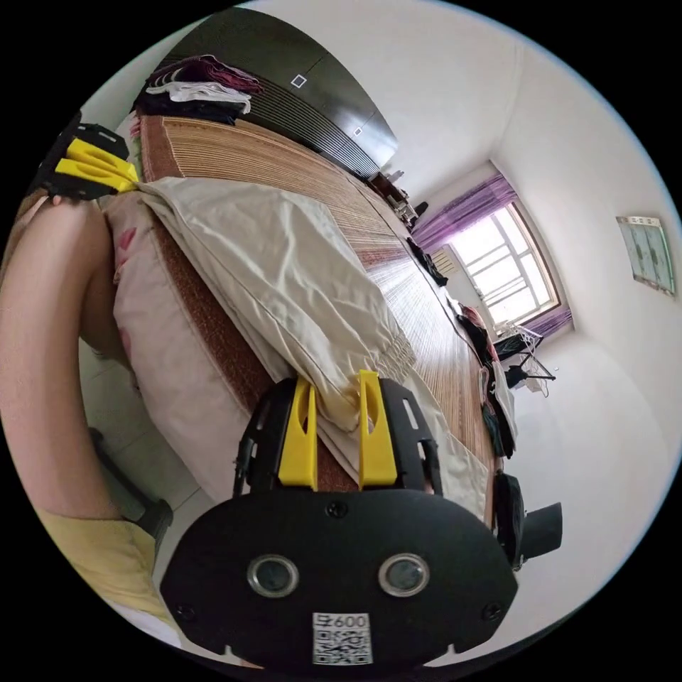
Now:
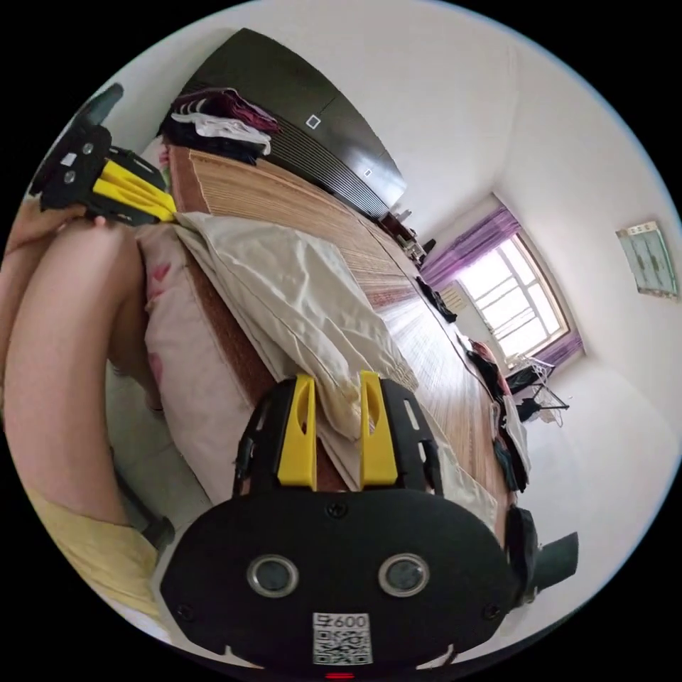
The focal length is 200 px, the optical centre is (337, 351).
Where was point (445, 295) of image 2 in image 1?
[436, 259]
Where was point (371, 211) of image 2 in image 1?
[361, 170]
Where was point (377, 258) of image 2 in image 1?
[366, 217]
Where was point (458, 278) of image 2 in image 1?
[450, 242]
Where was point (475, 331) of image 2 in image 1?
[465, 295]
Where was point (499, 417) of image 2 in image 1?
[488, 382]
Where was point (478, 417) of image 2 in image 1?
[467, 381]
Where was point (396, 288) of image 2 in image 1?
[386, 248]
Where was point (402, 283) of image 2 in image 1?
[392, 243]
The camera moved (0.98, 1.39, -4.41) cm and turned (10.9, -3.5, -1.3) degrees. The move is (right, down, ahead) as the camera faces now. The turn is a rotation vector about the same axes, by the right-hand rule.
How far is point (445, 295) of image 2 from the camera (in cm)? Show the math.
In image 1: (436, 259)
Lens distortion: too large to triangulate
Depth by eye ≈ 644.1 cm
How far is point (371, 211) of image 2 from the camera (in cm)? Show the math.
In image 1: (361, 170)
Lens distortion: too large to triangulate
Depth by eye ≈ 343.6 cm
